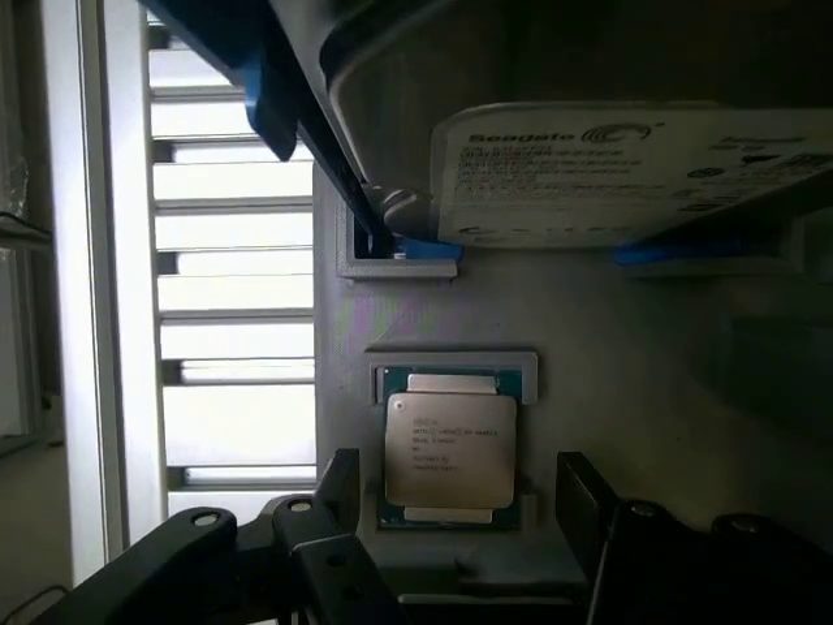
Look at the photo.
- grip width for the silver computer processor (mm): 42
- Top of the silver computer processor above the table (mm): 18
